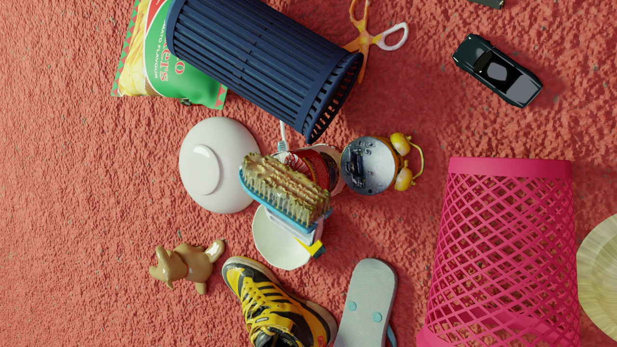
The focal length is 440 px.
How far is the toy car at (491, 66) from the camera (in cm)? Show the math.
Edge pixels: (460, 43), (534, 97)
True size across the line of sight ≈ 11.2 cm
Size in pixels = √((534 − 460)² + (97 − 43)²) = 92 px
Distance from the camera = focal length × true size / size in pixels = 440 × 11.2 / 92 = 53.6 cm
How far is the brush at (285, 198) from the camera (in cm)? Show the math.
Edge pixels: (243, 158), (327, 216)
True size across the line of sight ≈ 13.3 cm
Size in pixels = √((327 − 243)² + (216 − 158)²) = 102 px
Distance from the camera = focal length × true size / size in pixels = 440 × 13.3 / 102 = 57.4 cm
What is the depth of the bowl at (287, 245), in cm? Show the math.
Edge pixels: (253, 216), (321, 235)
True size across the line of sight ≈ 11.3 cm
Size in pixels = √((321 − 253)² + (235 − 216)²) = 71 px
Distance from the camera = focal length × true size / size in pixels = 440 × 11.3 / 71 = 70.0 cm
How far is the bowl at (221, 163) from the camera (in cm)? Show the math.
Edge pixels: (219, 116), (219, 213)
True size across the line of sight ≈ 17.0 cm
Size in pixels = 213 − 116 = 97 px
Distance from the camera = focal length × true size / size in pixels = 440 × 17.0 / 97 = 77.1 cm
